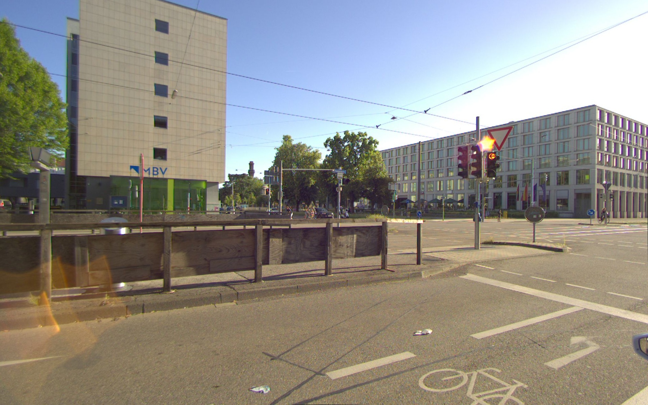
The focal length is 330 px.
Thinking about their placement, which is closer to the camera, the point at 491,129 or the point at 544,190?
the point at 491,129

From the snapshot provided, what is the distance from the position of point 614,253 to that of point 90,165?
3953cm

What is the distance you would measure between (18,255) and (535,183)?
92.5m

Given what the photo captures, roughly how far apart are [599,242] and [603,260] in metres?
5.72

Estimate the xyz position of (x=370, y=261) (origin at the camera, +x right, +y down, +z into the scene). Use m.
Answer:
(1.07, 1.30, 8.01)

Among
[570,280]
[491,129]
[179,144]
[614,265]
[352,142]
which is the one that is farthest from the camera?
[352,142]

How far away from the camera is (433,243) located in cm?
1260

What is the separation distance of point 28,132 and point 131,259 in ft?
90.9

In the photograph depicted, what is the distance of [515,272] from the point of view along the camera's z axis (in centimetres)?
751

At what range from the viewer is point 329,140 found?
65118 mm

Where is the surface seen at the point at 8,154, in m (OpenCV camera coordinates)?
(-22.19, -3.43, 23.21)

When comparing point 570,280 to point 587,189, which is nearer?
point 570,280

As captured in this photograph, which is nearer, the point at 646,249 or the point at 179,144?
the point at 646,249

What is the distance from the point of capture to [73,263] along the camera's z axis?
446cm

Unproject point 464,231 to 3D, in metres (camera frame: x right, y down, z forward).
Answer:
(7.89, 1.46, 18.94)

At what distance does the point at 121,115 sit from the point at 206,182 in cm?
1041

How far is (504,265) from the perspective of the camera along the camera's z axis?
27.1 ft

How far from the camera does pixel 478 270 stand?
302 inches

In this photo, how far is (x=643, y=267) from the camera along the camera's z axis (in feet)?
27.5

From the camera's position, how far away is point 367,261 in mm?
7896

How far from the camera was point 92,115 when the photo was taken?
32686 mm

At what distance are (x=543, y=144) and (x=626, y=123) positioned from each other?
21321mm

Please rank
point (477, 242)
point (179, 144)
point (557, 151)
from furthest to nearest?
point (557, 151) → point (179, 144) → point (477, 242)
